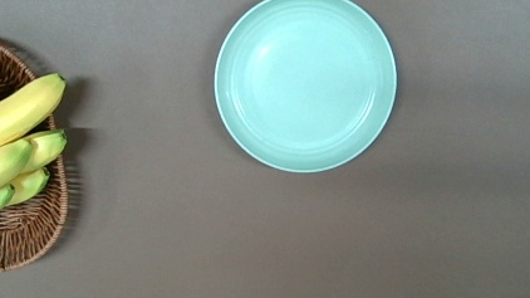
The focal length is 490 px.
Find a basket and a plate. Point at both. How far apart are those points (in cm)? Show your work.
Basket: pixel (3, 242), depth ≈ 59.1 cm
Plate: pixel (304, 76), depth ≈ 54.8 cm
Difference across the image ≈ 41.3 cm
Depth difference = 59.1 - 54.8 = 4.3 cm
Straight-line distance = sqrt(difference across the image^2 + depth difference^2) = sqrt(41.3^2 + 4.3^2) = 41.5 cm
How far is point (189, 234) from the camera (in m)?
0.60
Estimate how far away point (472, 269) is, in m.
0.60
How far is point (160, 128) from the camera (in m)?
0.57
